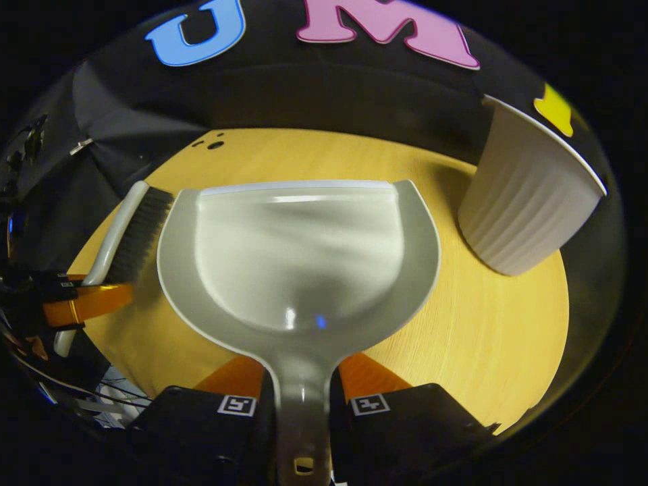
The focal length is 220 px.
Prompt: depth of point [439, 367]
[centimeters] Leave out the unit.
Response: 17.4

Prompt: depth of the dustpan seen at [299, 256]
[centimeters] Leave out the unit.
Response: 17.2

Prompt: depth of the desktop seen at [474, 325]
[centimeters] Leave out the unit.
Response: 20.0

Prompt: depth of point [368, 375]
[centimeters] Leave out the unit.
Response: 9.0

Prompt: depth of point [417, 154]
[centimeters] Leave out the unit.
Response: 41.7

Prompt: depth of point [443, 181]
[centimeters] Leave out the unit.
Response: 36.3

